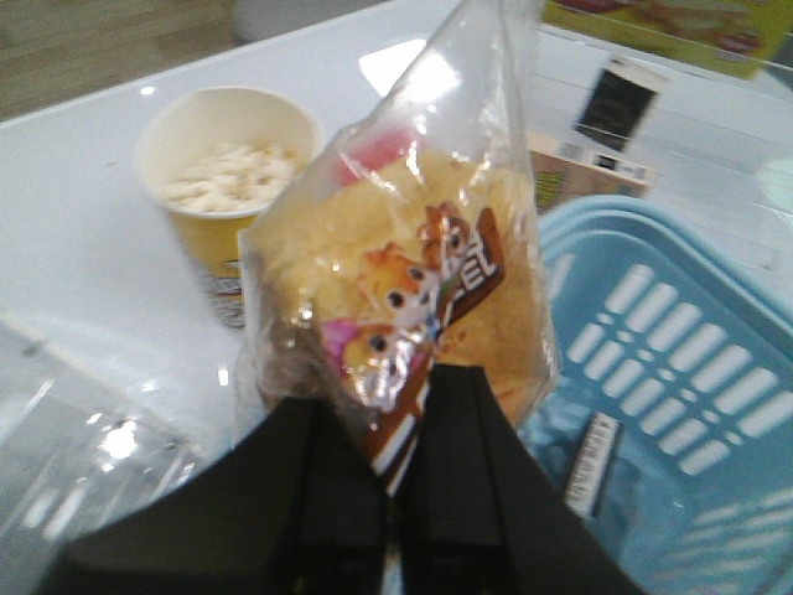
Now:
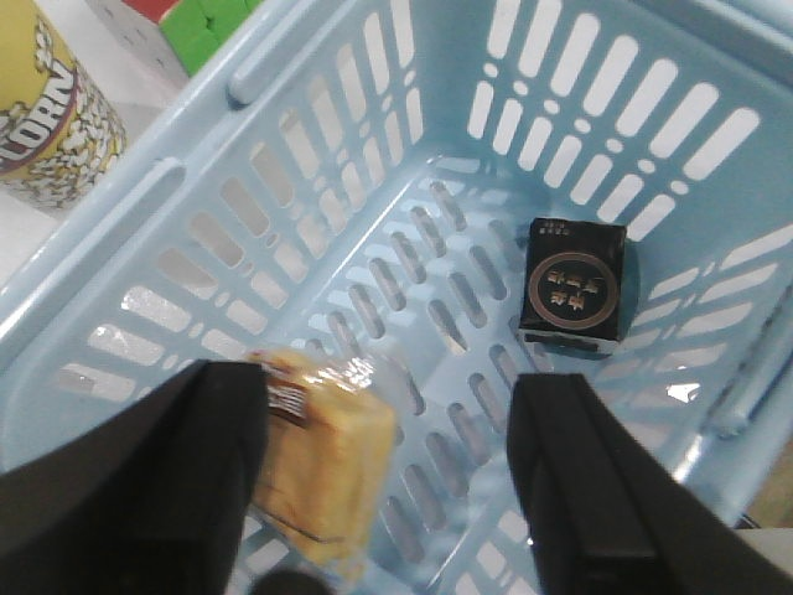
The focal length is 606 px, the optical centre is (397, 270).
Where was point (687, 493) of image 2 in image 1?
on the gripper
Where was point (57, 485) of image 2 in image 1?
on the gripper
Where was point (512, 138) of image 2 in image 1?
[611, 370]
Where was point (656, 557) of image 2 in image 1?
on the gripper
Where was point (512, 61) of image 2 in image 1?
[629, 318]
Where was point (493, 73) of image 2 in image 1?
[611, 322]
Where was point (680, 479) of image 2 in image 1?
out of view
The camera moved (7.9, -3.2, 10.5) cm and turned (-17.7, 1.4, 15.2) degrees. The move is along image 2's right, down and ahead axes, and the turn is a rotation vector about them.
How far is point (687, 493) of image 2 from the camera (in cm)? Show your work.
Match in image 1: it moves with the camera, so can't triangulate
Estimated depth ≈ 8.0 cm
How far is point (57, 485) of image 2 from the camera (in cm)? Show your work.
Match in image 1: it moves with the camera, so can't triangulate
Estimated depth ≈ 7.2 cm
